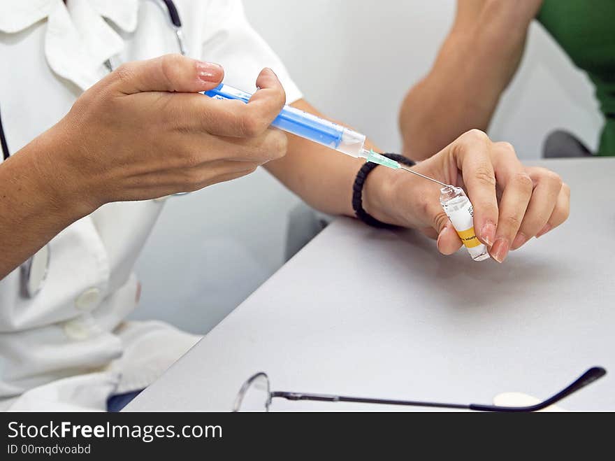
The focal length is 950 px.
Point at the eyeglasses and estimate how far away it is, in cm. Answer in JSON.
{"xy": [263, 394], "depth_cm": 37.2}
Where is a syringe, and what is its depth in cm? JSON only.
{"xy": [317, 131], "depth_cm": 40.7}
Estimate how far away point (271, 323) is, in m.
0.413
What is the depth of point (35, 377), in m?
0.495
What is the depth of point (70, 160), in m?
0.392
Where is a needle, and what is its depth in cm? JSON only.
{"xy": [425, 177], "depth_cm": 45.7}
